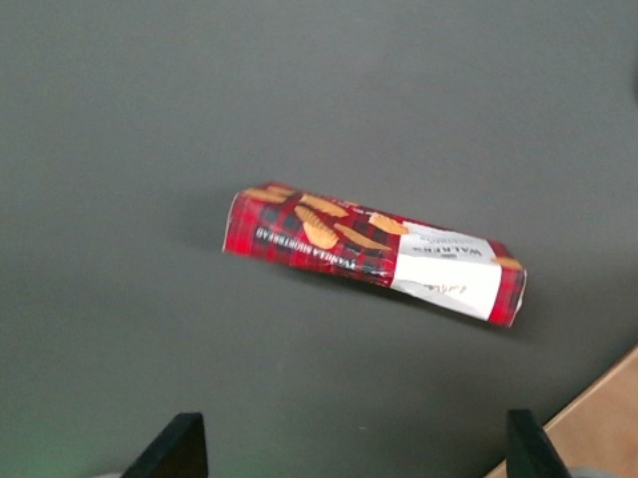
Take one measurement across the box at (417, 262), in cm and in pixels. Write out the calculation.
Actual size ≈ 21.0 cm
Edges: (229, 211), (523, 291)
Size in the image = √((523 − 229)² + (291 − 211)²) = 305 px
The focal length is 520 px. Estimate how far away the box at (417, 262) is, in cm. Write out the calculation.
Distance = focal length × actual size / size in the image = 520 × 21.0 / 305 = 35.8 cm
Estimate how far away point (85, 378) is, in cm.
48.7
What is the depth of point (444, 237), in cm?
42.1
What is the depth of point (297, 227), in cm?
35.1
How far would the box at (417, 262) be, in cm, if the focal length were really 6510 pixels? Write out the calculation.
Distance = focal length × actual size / size in the image = 6510 × 21.0 / 305 = 448.2 cm
